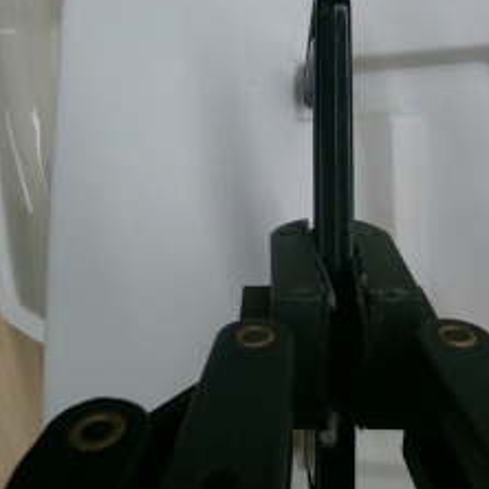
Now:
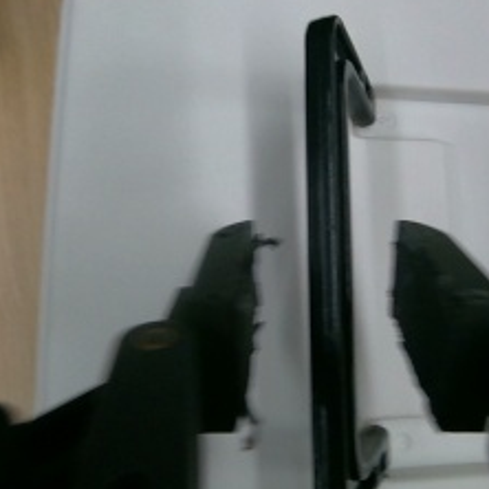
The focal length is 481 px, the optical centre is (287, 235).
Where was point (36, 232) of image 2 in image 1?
out of view
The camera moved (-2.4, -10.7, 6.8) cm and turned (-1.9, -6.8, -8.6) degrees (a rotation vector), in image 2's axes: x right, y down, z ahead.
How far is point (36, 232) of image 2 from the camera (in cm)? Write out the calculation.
In image 1: out of view, so can't triangulate
Estimated depth ~ 26.2 cm
